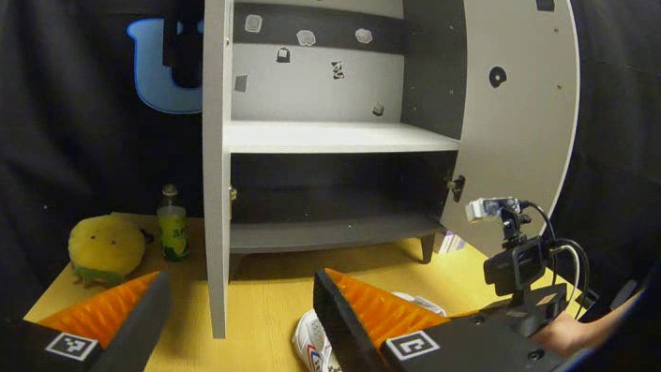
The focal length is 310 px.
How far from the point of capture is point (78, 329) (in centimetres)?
7.2

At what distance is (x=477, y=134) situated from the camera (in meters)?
0.533

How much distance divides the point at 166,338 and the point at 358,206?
50.0cm

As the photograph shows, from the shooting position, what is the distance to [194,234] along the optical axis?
0.691m

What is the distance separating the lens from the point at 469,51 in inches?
20.03

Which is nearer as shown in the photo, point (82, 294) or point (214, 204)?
point (214, 204)

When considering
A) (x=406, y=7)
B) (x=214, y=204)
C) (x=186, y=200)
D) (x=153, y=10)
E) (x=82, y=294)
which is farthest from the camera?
(x=186, y=200)

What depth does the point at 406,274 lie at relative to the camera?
25.69 inches

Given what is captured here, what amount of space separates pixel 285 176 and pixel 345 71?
0.350 meters

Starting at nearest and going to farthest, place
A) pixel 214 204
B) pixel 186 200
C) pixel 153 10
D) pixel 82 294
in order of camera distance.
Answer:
pixel 214 204 → pixel 82 294 → pixel 153 10 → pixel 186 200

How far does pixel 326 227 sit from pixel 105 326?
517mm

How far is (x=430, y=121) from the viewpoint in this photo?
699mm

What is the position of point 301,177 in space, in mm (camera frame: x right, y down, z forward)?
(-76, -25, 790)

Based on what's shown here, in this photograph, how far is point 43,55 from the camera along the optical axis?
0.451 m

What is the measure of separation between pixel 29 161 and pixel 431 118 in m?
1.121

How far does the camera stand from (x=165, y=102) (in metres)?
0.678

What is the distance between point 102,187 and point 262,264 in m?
0.552

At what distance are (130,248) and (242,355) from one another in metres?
0.321

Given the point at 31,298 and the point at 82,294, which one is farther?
the point at 31,298

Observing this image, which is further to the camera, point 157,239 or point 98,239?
point 157,239

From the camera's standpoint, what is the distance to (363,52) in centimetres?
72.7

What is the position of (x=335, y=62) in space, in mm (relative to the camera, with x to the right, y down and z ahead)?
(26, -355, 715)

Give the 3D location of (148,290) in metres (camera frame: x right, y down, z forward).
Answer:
(-0.081, 0.062, 0.118)
